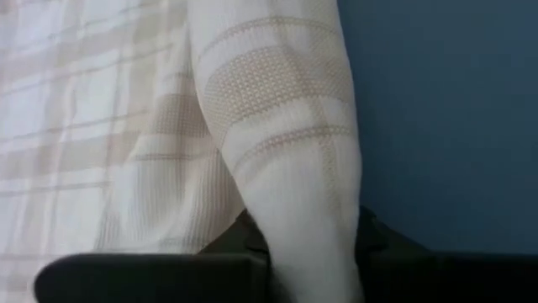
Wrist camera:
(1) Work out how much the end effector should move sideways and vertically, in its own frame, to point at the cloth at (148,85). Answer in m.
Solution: The in-plane displacement from the gripper axis to the cloth at (148,85) amounts to 0.088 m left and 0.038 m up.
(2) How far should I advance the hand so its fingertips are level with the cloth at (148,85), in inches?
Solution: In the pointing direction, the distance still to close between the jaws and the cloth at (148,85) is 3.1 in.
